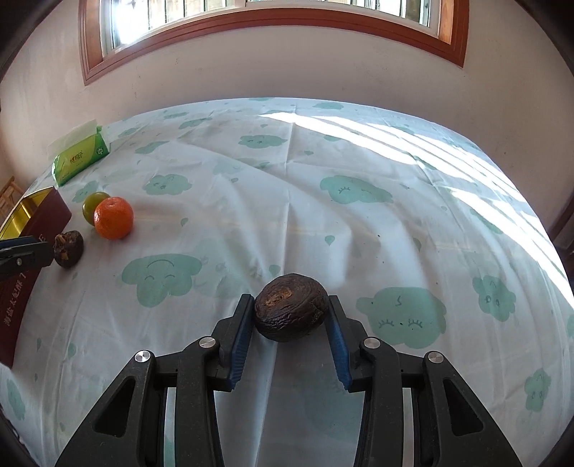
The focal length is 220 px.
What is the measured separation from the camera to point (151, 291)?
131 millimetres

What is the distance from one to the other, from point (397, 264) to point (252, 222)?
0.376 ft

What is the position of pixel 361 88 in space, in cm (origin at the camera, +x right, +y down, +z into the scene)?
(23.7, -49.7, 55.3)

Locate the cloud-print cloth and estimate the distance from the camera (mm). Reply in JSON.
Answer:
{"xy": [323, 223], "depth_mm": 170}

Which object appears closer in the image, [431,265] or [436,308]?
[436,308]

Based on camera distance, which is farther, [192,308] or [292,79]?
[292,79]

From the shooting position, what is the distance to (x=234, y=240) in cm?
15.9

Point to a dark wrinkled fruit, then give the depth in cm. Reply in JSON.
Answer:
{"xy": [291, 307], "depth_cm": 9.8}

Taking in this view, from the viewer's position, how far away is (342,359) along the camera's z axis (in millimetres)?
76

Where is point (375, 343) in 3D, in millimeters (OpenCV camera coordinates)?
(34, 39, 75)

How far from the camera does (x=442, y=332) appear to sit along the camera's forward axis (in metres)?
0.112

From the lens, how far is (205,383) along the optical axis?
0.057m

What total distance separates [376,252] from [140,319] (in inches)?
6.80

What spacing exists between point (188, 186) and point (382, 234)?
18.9cm

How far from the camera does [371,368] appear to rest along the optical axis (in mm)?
67

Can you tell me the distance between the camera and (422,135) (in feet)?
1.109

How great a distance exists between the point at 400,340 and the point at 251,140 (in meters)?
0.279

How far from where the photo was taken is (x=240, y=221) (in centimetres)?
17.2

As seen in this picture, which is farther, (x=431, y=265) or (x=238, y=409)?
(x=431, y=265)
